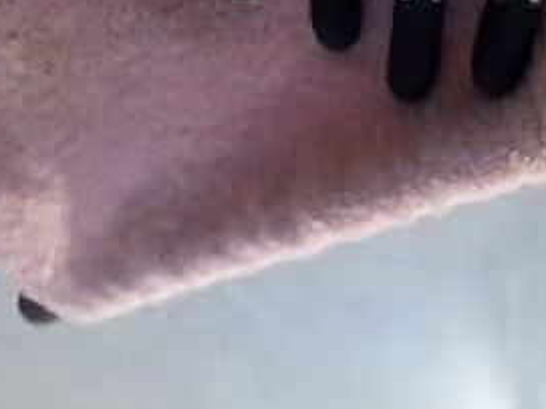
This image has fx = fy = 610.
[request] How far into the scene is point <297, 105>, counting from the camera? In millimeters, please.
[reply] about 174 mm
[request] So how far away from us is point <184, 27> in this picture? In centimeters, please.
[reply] about 17.5 cm
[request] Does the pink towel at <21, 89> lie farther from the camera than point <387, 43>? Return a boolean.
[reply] true
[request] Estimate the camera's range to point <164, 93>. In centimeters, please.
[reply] about 18.3 cm
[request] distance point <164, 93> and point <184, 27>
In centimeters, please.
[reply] about 2.0 cm
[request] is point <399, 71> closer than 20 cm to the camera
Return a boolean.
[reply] true
